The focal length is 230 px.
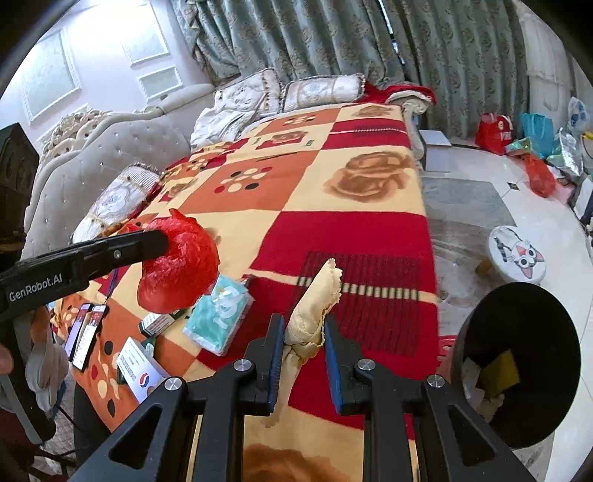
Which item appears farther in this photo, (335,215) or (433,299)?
(335,215)

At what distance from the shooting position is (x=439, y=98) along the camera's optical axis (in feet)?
4.11

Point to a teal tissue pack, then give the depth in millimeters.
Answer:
(218,315), 221 millimeters

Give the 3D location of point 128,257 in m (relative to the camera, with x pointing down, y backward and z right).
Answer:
(-0.004, -0.108, -0.100)

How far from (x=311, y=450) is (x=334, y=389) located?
0.425 feet

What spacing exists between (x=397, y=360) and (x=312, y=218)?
0.764 ft

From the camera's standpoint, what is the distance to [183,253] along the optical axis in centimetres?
11.2

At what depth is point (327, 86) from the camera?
48.69 inches

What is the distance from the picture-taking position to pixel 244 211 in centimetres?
40.8

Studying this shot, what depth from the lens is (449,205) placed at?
36.94 inches

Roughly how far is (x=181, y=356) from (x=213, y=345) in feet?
0.20

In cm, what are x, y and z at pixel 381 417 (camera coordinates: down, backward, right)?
(4.4, -5.2, 2.4)

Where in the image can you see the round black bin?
(519, 356)

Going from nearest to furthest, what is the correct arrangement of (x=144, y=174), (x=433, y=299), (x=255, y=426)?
1. (x=255, y=426)
2. (x=433, y=299)
3. (x=144, y=174)

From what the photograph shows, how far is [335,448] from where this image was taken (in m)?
0.14

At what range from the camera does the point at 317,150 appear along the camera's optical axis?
20.53 inches

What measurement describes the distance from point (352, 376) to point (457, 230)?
1.04 metres

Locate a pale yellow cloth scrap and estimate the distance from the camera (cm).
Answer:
[315,300], 11.6 cm

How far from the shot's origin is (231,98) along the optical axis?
5.130 ft

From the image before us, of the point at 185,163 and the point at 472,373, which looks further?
the point at 185,163
